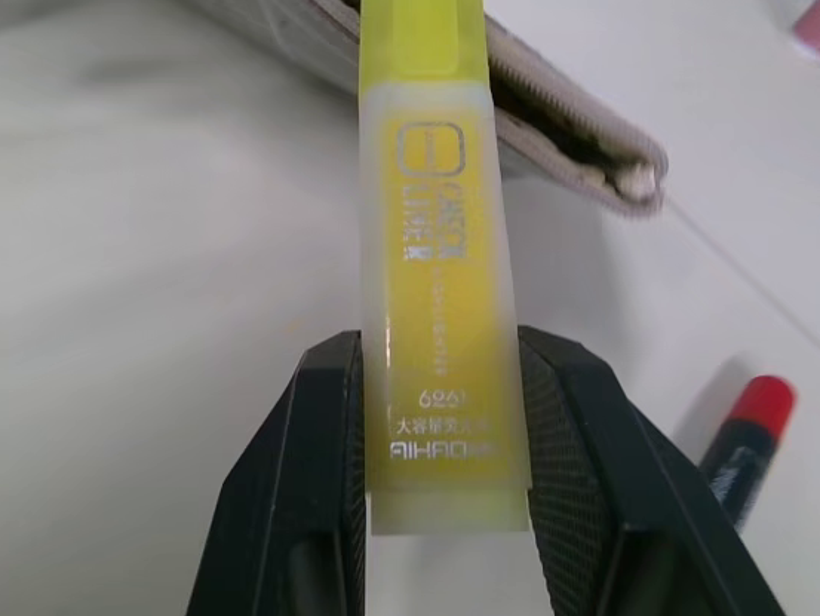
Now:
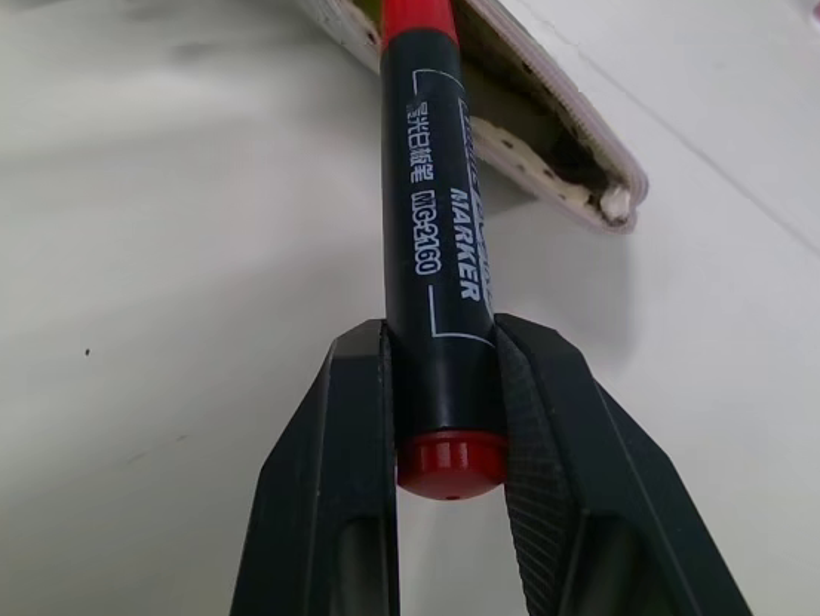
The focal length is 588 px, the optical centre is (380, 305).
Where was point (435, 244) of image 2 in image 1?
moved
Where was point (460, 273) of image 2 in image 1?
moved
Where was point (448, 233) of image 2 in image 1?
moved
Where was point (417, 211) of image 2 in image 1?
moved
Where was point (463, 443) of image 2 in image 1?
moved
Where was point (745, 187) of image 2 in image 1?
[711, 237]
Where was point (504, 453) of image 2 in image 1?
on the gripper
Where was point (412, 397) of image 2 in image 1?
on the gripper
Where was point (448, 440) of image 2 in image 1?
moved
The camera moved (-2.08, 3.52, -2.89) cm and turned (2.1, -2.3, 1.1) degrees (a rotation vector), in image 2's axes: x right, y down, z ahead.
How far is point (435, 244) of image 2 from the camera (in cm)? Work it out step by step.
In image 1: it moved, so can't triangulate
Depth by eye ≈ 9.6 cm
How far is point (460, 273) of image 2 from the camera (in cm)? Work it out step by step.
In image 1: it moved, so can't triangulate
Depth by eye ≈ 9.3 cm
